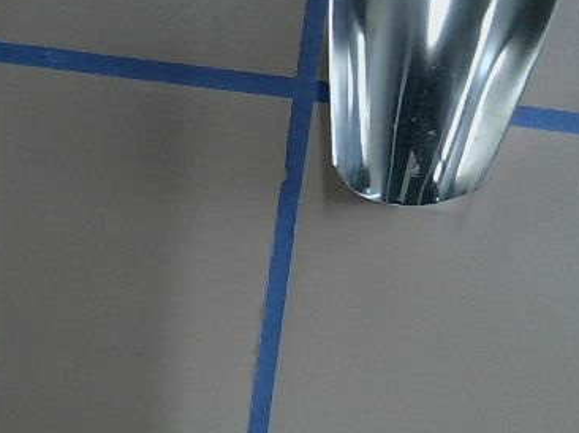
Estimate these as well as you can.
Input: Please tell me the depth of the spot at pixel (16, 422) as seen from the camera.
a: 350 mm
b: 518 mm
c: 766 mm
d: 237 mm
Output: a
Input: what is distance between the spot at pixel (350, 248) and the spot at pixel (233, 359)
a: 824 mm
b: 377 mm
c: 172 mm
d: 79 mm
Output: d
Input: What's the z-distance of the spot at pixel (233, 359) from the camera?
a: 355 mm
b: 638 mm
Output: a
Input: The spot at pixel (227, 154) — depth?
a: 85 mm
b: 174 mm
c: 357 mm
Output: c
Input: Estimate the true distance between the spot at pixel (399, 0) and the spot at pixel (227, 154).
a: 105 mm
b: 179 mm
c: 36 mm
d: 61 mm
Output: a
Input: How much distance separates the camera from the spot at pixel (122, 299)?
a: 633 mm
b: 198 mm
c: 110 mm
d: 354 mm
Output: d
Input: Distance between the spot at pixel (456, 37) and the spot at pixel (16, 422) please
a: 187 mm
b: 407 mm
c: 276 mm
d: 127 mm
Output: c
